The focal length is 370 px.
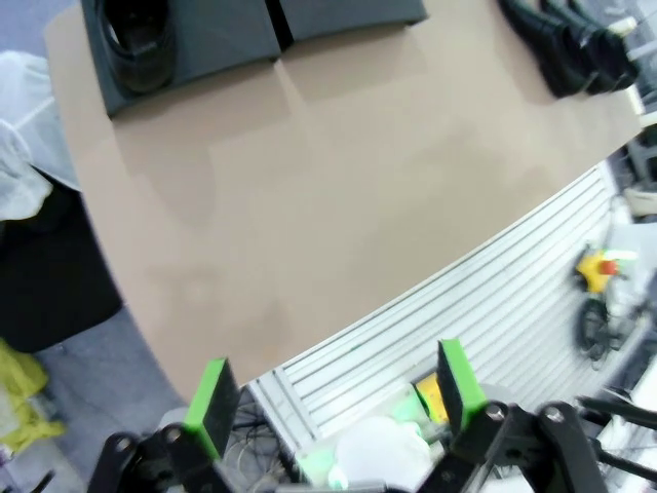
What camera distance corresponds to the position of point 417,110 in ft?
1.655

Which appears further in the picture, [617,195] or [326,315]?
[617,195]

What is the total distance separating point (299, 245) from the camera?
453 millimetres

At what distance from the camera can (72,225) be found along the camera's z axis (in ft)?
2.610

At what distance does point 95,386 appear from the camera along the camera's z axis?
3.740ft

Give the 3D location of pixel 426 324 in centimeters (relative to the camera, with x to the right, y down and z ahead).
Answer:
(17.3, 12.6, 65.0)

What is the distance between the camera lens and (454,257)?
51.1 cm

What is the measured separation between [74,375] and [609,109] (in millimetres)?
1876

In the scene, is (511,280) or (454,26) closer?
(454,26)

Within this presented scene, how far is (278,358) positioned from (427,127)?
379 millimetres

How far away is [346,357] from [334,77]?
43.9 cm

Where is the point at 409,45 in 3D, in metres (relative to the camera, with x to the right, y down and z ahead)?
(0.121, -0.323, 0.506)

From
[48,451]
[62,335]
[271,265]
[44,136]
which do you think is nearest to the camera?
[271,265]

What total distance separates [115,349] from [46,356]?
31.7cm

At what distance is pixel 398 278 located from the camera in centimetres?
48.6

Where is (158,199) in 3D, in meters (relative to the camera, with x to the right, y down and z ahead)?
(-0.205, -0.065, 0.409)

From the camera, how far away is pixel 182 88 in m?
0.416

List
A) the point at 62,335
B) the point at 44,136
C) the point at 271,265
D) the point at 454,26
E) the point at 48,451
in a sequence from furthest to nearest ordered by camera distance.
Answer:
the point at 48,451, the point at 62,335, the point at 44,136, the point at 454,26, the point at 271,265

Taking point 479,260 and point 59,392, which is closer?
point 479,260

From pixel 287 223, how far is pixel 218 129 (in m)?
0.147

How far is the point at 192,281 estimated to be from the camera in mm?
417

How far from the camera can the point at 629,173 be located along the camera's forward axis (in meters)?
1.934

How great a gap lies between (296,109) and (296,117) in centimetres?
1.2
